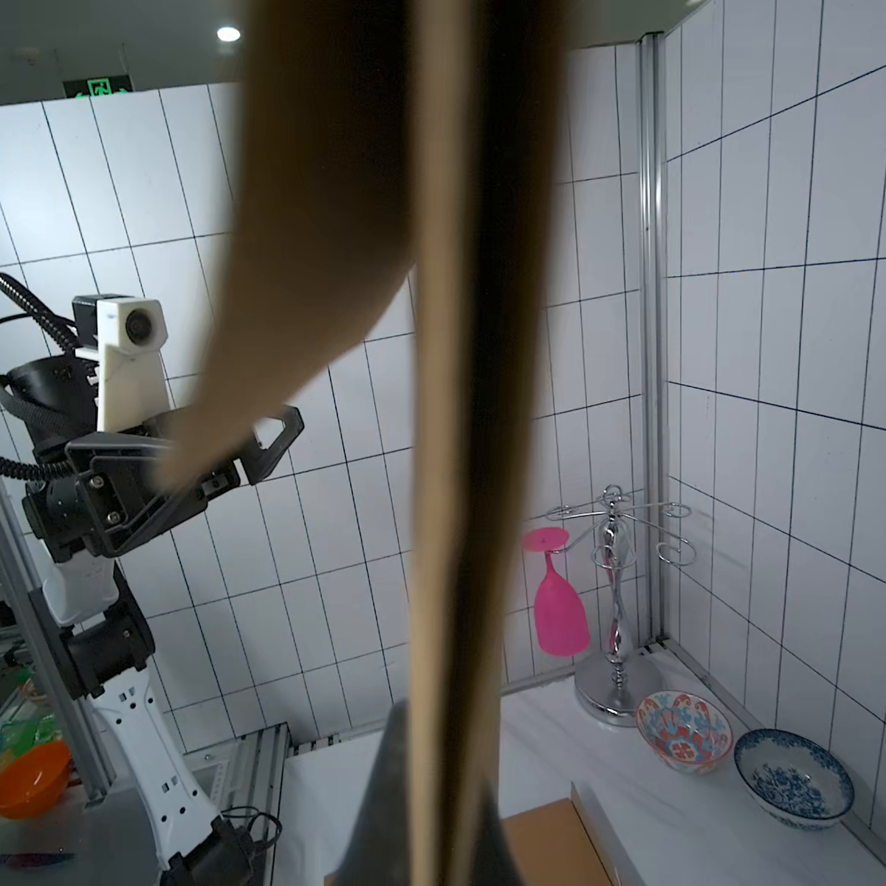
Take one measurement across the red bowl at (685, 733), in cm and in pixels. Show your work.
True span ≈ 10.9 cm
Opposite edges: (657, 755), (710, 702)
Span in the image = sqrt((710 - 657)^2 + (755 - 702)^2) = 75 px
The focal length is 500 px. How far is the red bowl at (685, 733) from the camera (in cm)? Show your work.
Distance = focal length * true span / span in the image = 500 * 10.9 / 75 = 72.7 cm
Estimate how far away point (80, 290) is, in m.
0.66
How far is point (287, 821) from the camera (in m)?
0.72
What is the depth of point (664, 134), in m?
0.74
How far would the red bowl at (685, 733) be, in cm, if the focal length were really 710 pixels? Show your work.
Distance = focal length * true span / span in the image = 710 * 10.9 / 75 = 103.2 cm
